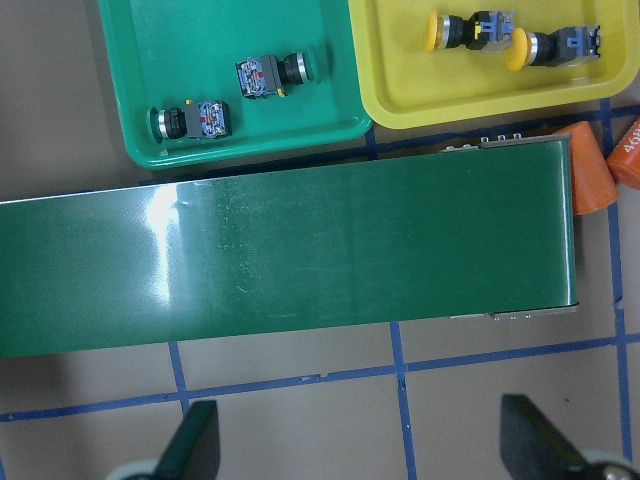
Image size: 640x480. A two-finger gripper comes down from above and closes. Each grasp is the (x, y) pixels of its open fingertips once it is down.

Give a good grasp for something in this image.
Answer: [[273, 48], [289, 108]]

